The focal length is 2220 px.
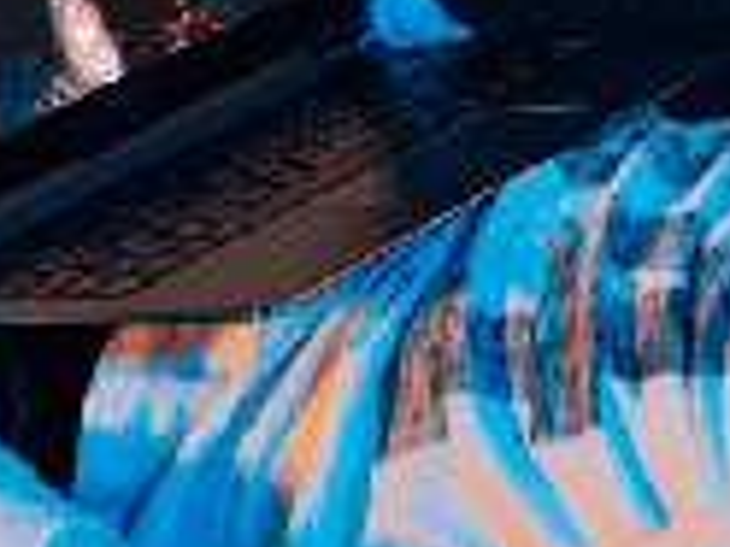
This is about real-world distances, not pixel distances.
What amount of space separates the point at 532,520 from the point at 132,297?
30 centimetres

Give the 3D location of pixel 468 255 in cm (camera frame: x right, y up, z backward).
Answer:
(6, 1, -127)

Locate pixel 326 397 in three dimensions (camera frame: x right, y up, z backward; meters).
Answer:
(-0.02, -0.07, -1.22)

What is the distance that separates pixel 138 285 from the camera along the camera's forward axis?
1283mm

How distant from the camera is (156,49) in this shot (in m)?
1.49

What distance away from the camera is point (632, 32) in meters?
1.61

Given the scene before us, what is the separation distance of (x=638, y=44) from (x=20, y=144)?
0.45 meters

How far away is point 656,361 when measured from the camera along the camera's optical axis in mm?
1113

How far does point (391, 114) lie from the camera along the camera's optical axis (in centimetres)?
150

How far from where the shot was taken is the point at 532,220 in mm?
1274

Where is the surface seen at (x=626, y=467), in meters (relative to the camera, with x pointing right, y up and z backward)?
(0.13, -0.09, -1.08)

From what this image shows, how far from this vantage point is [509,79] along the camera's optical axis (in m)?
1.53

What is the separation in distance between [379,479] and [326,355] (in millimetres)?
109

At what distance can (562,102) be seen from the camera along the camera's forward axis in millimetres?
1453

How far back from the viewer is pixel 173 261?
4.30ft
